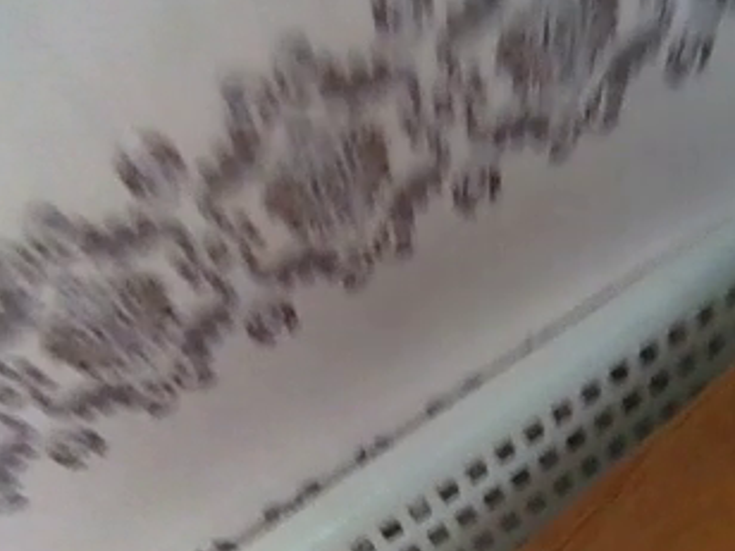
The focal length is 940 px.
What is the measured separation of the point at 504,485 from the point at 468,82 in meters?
0.135

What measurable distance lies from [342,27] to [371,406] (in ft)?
0.392

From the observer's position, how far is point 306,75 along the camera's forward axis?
0.191m

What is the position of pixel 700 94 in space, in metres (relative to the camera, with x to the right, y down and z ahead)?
(0.084, -0.045, 0.246)

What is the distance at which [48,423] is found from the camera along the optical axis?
220 mm

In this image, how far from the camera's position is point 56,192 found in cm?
18.2

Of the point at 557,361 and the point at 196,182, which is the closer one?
the point at 196,182

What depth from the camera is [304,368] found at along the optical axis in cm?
24.8

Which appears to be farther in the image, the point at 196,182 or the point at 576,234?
the point at 576,234

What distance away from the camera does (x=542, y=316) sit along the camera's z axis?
0.279m

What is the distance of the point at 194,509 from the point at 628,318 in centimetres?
13.8

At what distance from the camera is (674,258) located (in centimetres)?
28.3

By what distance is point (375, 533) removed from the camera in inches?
10.97

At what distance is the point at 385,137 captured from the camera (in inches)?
8.27

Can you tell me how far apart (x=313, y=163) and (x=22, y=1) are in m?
0.070

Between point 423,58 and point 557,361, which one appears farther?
point 557,361

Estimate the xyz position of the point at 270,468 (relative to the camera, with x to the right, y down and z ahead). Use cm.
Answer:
(-2.8, 5.6, 26.9)

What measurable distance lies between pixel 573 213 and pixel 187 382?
0.364 ft

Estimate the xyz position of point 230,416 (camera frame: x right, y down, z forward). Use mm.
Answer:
(-37, 38, 247)

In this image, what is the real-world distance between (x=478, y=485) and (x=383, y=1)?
0.156 metres

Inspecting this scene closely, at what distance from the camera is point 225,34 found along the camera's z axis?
0.582 feet
